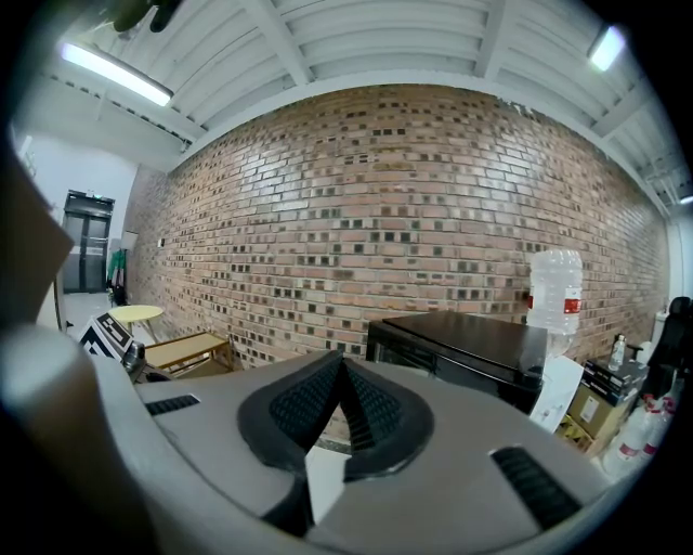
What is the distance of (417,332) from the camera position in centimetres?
34.5

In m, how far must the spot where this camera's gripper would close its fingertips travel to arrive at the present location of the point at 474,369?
0.236

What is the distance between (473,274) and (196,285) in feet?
6.225

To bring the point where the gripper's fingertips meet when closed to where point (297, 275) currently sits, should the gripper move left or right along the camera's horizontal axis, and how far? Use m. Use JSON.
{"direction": "left", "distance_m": 0.235}

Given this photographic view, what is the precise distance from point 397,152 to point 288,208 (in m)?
0.669

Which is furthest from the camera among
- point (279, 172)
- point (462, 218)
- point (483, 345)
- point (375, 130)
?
point (279, 172)

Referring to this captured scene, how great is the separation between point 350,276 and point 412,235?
13.57 inches

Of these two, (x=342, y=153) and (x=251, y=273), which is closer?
(x=342, y=153)

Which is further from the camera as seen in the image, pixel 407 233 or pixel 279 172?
pixel 279 172

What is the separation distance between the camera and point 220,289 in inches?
39.77

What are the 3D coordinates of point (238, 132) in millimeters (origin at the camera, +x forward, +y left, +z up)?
(1053, 936, 1229)

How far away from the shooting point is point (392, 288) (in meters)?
0.720

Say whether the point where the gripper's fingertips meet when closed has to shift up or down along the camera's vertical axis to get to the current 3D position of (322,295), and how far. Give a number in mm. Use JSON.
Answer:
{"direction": "down", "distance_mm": 76}

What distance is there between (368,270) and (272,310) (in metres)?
0.591

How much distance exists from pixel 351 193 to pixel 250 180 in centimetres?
74.6

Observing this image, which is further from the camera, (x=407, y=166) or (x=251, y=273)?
(x=251, y=273)

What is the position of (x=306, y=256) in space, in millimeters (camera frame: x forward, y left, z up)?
(831, 186, 68)

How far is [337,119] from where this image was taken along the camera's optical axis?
2.663 feet

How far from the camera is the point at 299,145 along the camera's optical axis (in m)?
0.871

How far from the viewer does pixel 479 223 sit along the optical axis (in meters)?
0.619

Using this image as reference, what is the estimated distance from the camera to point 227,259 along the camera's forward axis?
99.2 cm

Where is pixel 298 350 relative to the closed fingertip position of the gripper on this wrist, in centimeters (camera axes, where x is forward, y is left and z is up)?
(72.8, 24.1, -39.8)

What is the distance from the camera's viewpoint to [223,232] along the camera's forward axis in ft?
3.331

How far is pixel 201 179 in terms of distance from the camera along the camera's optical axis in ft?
3.806

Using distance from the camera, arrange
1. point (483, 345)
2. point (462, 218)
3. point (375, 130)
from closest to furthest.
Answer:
point (483, 345)
point (462, 218)
point (375, 130)

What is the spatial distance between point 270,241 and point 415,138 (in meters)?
0.998

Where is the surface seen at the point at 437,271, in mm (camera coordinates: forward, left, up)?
(669, -425, -9)
